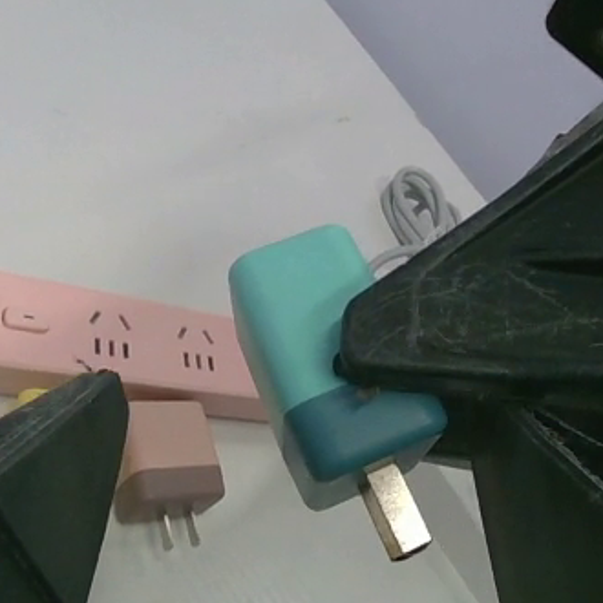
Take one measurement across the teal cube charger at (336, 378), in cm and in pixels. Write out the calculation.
Real span ≈ 4.3 cm
Opposite edges: (271, 246), (378, 464)
Span in pixels = √((378 − 271)² + (464 − 246)²) = 243 px
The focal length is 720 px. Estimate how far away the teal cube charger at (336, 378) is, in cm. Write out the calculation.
Depth = focal length × real span / span in pixels = 720 × 4.3 / 243 = 12.7 cm
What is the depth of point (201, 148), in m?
0.458
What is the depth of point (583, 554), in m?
0.084
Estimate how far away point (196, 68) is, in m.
0.502
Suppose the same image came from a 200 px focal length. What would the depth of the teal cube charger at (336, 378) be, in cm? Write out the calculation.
Depth = focal length × real span / span in pixels = 200 × 4.3 / 243 = 3.5 cm
